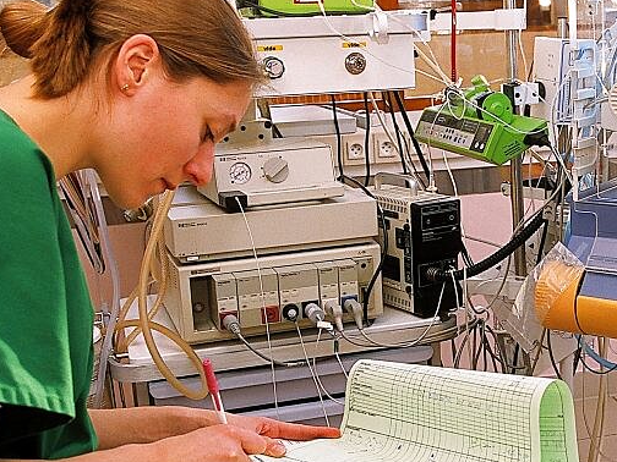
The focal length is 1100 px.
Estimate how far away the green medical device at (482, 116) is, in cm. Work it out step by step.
Opposite edges: (427, 108), (549, 143)
Real size ≈ 25.5 cm
Apparent size = sqrt((549 - 427)^2 + (143 - 108)^2) = 127 px
Distance = focal length * real size / apparent size = 1100 * 25.5 / 127 = 220.9 cm
